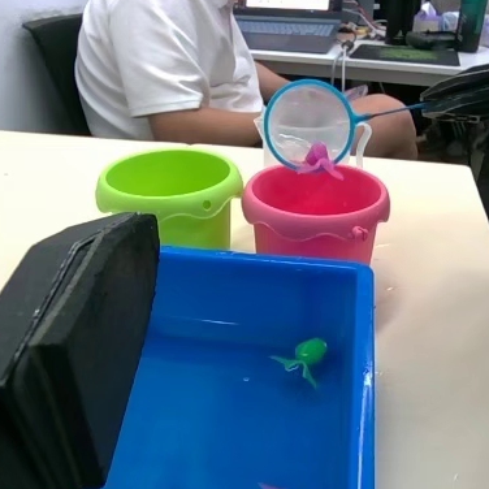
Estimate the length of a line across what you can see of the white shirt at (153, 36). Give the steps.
Actual size ≈ 29.4 cm
Endpoints: (79, 56), (232, 15)
Size in the image = √((232 − 79)² + (56 − 15)²) = 158 px
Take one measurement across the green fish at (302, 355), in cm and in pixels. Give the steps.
Actual size ≈ 2.5 cm
Endpoints: (295, 369), (314, 338)
Size in the image = √((314 − 295)² + (369 − 338)²) = 36 px
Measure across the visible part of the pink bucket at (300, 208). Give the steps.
Actual size ≈ 10.9 cm
Endpoints: (242, 203), (388, 217)
Size in the image = √((388 − 242)² + (217 − 203)²) = 147 px
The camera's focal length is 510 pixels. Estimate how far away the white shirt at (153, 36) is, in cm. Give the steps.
Distance from the camera = focal length × actual size / size in the image = 510 × 29.4 / 158 = 94.9 cm
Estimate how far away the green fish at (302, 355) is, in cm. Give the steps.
Distance from the camera = focal length × actual size / size in the image = 510 × 2.5 / 36 = 35.4 cm
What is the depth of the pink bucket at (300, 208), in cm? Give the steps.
Distance from the camera = focal length × actual size / size in the image = 510 × 10.9 / 147 = 37.8 cm
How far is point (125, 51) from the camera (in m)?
0.869
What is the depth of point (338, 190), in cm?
43.0
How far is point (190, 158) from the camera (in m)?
0.451
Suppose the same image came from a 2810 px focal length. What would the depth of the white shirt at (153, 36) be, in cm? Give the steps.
Distance from the camera = focal length × actual size / size in the image = 2810 × 29.4 / 158 = 522.9 cm
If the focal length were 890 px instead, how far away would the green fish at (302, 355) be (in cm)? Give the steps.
Distance from the camera = focal length × actual size / size in the image = 890 × 2.5 / 36 = 61.8 cm
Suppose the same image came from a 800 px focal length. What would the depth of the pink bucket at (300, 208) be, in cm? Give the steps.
Distance from the camera = focal length × actual size / size in the image = 800 × 10.9 / 147 = 59.3 cm
